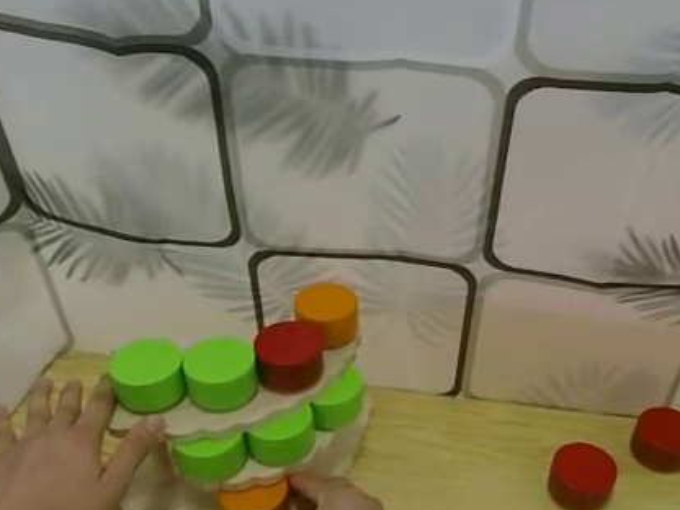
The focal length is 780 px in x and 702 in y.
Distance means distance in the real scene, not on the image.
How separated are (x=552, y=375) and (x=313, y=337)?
23.5 cm

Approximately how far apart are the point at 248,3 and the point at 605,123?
0.248 m

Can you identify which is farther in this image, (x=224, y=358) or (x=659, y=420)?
(x=659, y=420)

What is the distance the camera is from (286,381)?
61.0cm

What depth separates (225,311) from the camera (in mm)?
707

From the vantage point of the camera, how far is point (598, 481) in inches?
25.24

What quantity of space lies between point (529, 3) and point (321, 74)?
0.145 m

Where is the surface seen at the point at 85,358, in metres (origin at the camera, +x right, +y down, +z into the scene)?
(-0.250, 0.114, 0.797)

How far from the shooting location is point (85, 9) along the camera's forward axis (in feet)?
1.695

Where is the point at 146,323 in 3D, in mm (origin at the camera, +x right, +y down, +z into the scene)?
(-178, 71, 744)

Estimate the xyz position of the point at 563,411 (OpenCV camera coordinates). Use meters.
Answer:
(0.212, 0.165, 0.736)

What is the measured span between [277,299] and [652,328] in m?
0.320

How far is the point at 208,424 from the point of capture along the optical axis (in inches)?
23.20

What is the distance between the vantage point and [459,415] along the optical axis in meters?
0.730

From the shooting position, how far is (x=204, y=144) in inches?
22.71

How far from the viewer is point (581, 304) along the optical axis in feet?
2.084

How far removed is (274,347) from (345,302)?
76mm

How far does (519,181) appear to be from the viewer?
0.560 meters

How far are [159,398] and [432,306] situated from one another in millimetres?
238
